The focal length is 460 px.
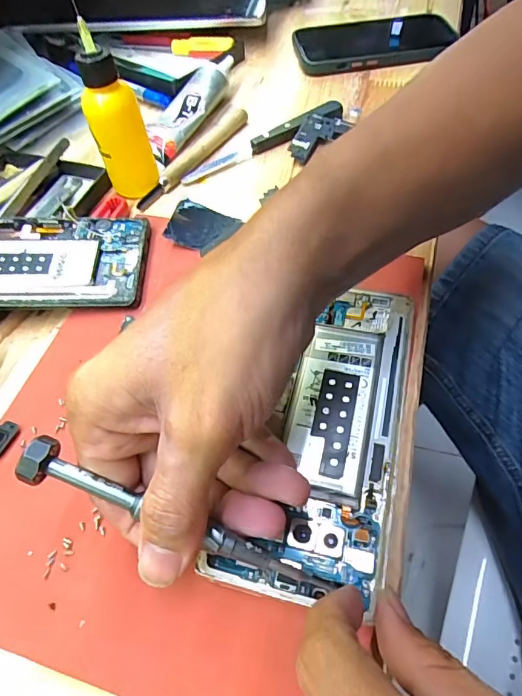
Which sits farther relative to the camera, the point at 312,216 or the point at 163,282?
the point at 163,282

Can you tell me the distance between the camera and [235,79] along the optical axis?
0.430 m

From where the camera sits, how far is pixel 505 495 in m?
0.393

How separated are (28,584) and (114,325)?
133mm

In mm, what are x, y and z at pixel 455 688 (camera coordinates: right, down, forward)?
(58, 101, 138)

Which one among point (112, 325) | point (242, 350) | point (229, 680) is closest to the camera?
point (242, 350)

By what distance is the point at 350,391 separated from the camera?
0.730 feet

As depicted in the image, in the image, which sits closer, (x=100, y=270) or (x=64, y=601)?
(x=64, y=601)

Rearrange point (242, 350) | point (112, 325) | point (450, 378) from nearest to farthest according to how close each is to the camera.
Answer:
point (242, 350), point (112, 325), point (450, 378)

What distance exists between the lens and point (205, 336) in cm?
14.4

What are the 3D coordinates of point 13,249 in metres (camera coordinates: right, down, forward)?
(-0.153, -0.061, 0.287)

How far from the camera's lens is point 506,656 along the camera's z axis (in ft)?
1.351

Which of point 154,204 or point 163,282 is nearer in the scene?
point 163,282

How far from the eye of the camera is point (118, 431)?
15.9cm

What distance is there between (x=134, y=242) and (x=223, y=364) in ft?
0.591

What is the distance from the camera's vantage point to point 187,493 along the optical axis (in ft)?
0.478

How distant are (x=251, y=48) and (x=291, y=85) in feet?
0.218

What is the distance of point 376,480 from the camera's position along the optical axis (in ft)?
0.652

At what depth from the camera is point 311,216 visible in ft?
0.511

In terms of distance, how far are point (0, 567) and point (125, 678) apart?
0.232ft

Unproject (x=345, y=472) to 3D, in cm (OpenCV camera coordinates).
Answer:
(3.6, 5.4, 20.1)

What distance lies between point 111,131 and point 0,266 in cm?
10.9
